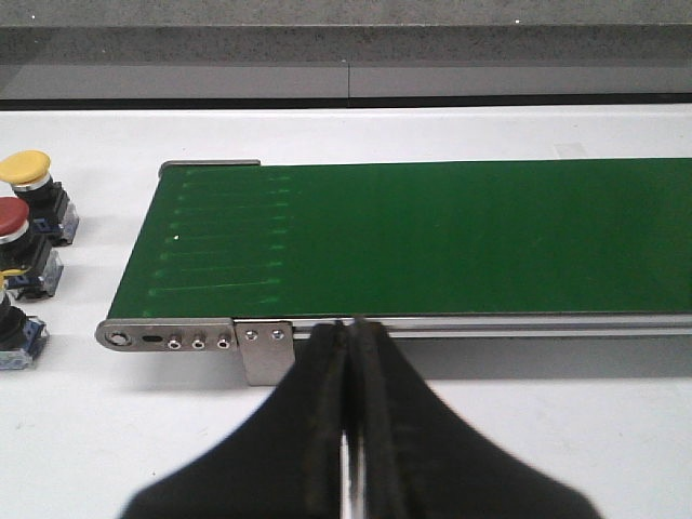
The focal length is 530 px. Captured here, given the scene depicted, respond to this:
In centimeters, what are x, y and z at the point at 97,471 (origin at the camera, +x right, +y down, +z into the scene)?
(-14.9, 14.0, 32.3)

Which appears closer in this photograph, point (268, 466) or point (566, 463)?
point (268, 466)

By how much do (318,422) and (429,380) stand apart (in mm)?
308

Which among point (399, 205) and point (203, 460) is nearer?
point (203, 460)

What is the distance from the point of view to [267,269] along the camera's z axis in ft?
1.128

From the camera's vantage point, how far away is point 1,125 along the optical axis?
22.90 inches

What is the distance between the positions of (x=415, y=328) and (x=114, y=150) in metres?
0.389

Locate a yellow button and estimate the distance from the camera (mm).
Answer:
(28,185), 407 mm

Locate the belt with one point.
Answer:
(433, 234)

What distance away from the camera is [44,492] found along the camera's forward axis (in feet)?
1.030

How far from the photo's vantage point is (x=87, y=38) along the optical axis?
21.51 inches

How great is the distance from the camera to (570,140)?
562 mm

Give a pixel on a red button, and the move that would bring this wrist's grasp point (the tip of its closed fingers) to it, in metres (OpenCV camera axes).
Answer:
(20, 243), offset (-0.232, -0.029, 0.266)

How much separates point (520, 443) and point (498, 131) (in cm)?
34.6

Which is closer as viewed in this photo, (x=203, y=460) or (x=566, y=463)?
(x=203, y=460)

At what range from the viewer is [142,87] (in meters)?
0.590

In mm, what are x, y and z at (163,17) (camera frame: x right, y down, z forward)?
(-188, -226, 553)

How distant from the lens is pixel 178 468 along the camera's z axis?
1.063ft

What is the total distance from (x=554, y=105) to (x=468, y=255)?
1.123 feet

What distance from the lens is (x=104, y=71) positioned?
0.576 metres
